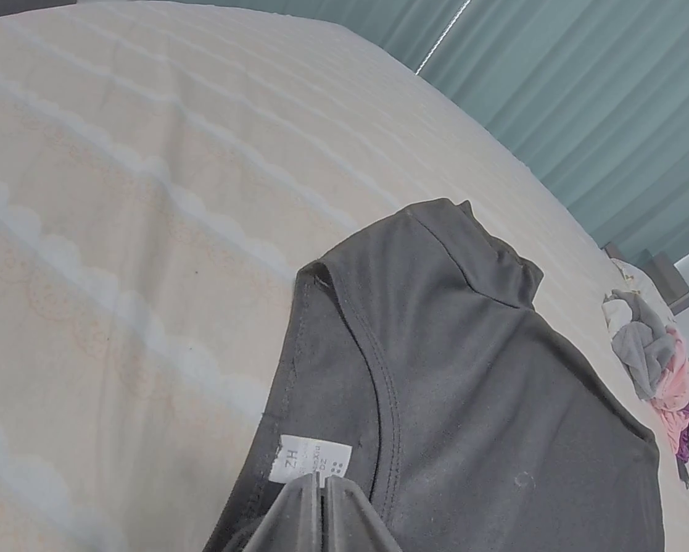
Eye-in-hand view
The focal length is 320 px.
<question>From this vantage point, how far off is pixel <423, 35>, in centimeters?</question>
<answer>125.5 cm</answer>
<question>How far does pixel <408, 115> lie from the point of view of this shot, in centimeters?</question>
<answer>54.9 cm</answer>
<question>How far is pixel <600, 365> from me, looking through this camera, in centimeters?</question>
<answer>38.5 cm</answer>
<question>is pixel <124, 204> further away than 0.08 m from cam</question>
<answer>yes</answer>
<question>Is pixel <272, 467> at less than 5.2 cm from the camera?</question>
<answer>no</answer>
